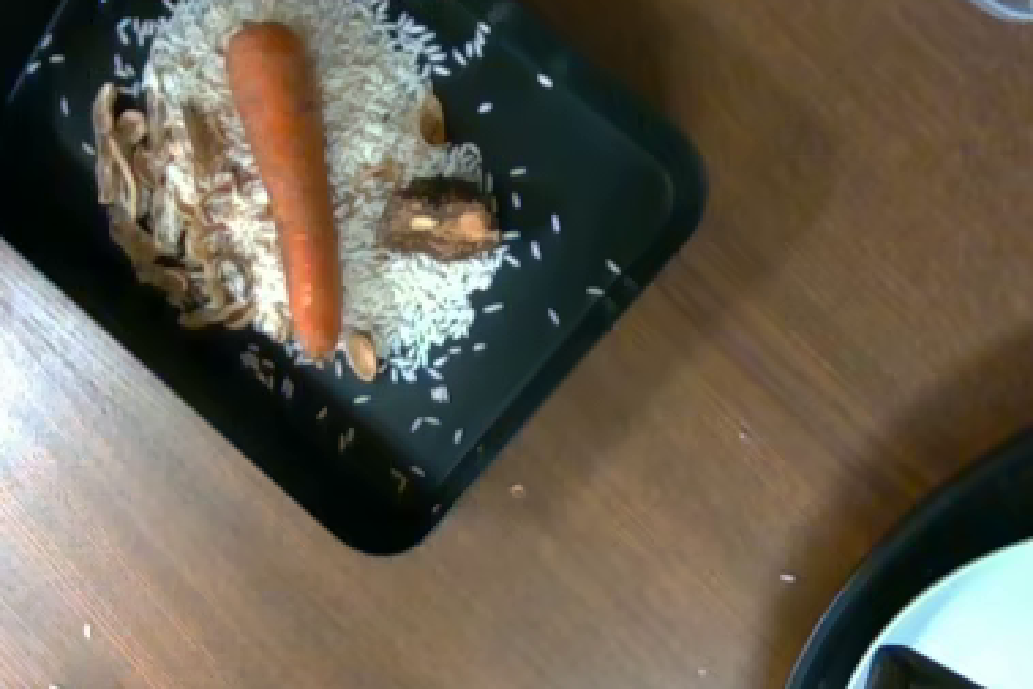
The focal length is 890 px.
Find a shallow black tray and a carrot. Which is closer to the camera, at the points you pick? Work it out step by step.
Shallow black tray: at (28, 44), depth ≈ 37.0 cm
Carrot: at (268, 66), depth ≈ 31.8 cm
Comparison: 31.8 < 37.0
Closer to the camera: carrot
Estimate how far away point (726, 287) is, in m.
0.32
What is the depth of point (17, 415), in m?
0.41
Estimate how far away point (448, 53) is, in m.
0.33
